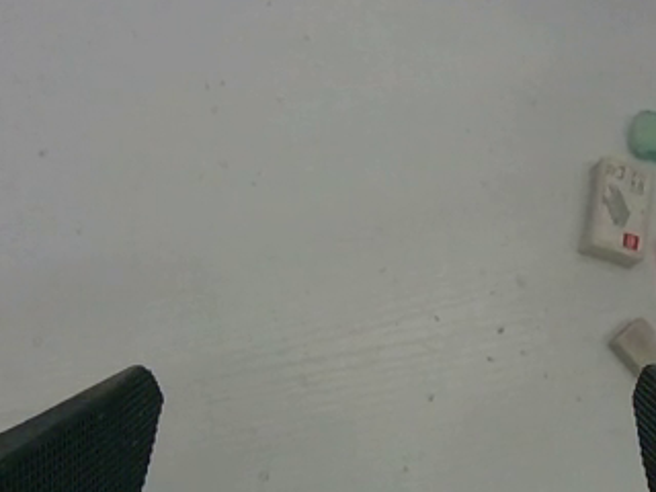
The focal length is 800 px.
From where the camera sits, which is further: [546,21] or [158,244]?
[546,21]

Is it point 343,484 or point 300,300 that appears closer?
point 343,484

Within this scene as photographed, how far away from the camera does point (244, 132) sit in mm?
421

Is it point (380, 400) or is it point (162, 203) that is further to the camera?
point (162, 203)

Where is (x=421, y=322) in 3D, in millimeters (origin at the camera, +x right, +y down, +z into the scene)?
(47, 38, 393)

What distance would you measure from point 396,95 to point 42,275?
199 millimetres

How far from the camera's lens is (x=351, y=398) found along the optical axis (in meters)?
0.38

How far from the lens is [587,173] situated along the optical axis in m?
0.43

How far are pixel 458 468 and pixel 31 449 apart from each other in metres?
0.29

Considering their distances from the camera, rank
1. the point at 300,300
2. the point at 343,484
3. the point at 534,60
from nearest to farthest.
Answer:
the point at 343,484
the point at 300,300
the point at 534,60

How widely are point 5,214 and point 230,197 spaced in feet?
0.34

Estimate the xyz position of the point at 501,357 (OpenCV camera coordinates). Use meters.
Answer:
(0.087, 0.056, 0.390)

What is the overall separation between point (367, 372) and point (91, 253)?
14.2cm

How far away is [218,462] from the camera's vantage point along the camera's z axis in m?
0.36

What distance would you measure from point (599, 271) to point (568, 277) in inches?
0.71

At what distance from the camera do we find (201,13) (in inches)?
17.39

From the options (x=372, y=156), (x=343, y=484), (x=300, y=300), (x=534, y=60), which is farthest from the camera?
(x=534, y=60)

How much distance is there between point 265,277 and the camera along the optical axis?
0.40 metres

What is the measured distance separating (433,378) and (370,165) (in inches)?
4.55

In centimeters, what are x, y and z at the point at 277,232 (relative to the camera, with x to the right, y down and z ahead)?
(-2.4, -0.6, 40.4)

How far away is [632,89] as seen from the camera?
44.7cm

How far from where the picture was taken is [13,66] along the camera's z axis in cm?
42.3

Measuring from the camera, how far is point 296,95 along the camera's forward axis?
43.0 cm
